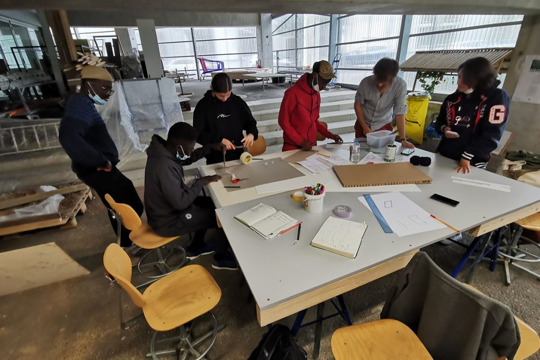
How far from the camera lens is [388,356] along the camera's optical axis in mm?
1073

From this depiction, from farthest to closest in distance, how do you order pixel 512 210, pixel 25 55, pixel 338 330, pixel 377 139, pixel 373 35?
pixel 373 35 → pixel 25 55 → pixel 377 139 → pixel 512 210 → pixel 338 330

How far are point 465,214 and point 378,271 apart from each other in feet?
2.13

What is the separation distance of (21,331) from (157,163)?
1513mm

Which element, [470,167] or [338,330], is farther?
[470,167]

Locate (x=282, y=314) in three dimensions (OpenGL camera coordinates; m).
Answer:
(0.05, -0.53, -1.03)

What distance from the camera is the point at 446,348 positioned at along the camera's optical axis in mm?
1019

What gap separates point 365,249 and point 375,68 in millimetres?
1870

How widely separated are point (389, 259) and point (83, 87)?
235cm

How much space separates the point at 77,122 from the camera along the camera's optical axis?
1.89 m

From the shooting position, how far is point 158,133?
4262mm

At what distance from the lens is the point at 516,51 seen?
317 cm

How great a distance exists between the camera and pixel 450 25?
4.91 meters

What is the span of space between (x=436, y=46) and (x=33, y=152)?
7.01 m

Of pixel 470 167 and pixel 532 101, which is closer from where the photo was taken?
pixel 470 167

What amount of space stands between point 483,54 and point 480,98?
263cm

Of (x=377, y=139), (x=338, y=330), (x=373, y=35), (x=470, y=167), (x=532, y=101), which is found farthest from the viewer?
(x=373, y=35)

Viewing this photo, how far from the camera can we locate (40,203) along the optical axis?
2.85 meters

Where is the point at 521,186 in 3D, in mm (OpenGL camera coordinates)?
(1596, -40, -1672)

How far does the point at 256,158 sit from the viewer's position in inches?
90.5

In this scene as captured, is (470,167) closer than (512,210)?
No

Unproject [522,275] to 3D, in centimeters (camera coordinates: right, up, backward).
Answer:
(193, -73, -201)

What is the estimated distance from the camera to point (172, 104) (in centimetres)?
430
